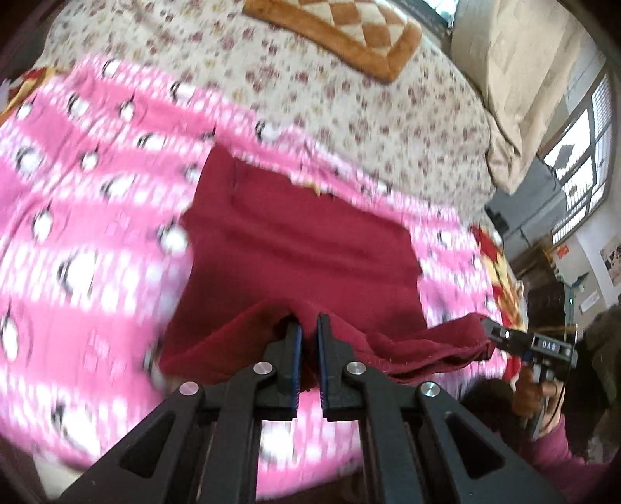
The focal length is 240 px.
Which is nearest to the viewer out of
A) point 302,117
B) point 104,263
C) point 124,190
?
point 104,263

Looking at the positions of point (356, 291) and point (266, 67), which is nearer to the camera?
point (356, 291)

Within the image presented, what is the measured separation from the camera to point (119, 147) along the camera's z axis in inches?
10.49

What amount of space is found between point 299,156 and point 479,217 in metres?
0.818

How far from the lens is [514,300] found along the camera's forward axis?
1.789ft

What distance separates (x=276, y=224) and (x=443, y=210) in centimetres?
60.6

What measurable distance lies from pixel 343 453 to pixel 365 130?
614 millimetres

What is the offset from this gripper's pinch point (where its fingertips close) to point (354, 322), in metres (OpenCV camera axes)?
(0.055, 0.043, 0.158)

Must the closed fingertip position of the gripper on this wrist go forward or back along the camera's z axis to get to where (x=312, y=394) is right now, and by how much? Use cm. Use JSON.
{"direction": "forward", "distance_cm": 8.4}

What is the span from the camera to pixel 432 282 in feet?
1.499

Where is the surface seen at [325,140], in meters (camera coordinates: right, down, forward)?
(0.030, -0.255, 0.462)

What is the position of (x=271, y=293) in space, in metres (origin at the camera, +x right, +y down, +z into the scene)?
(-0.042, 0.035, 0.250)

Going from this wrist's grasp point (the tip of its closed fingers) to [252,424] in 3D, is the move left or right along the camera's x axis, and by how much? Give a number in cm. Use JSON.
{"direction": "left", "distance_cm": 1.7}

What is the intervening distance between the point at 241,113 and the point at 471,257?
691mm

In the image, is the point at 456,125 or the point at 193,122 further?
the point at 456,125

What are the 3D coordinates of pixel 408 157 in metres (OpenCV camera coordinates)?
(0.274, -0.288, 0.584)

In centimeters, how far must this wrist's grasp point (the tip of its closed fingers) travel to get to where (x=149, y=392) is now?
15.2

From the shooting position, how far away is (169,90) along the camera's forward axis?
292 millimetres

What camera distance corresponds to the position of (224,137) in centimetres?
38.1

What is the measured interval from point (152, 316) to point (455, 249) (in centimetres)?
70.7

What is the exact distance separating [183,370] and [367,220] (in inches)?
14.61

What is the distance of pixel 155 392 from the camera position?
0.143 metres

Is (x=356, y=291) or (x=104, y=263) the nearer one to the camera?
(x=104, y=263)

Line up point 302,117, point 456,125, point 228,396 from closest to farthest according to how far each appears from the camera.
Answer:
1. point 228,396
2. point 302,117
3. point 456,125

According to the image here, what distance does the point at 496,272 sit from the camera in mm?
572

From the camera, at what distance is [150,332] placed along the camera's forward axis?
16.6 cm

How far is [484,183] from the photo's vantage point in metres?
0.731
